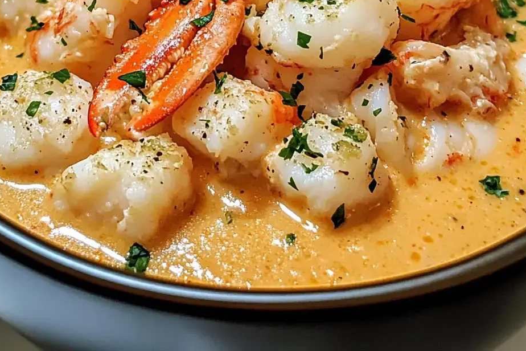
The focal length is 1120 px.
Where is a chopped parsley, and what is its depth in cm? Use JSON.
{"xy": [298, 146], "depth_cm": 34.9}
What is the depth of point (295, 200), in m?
0.357
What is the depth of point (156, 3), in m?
0.394
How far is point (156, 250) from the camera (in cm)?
34.7
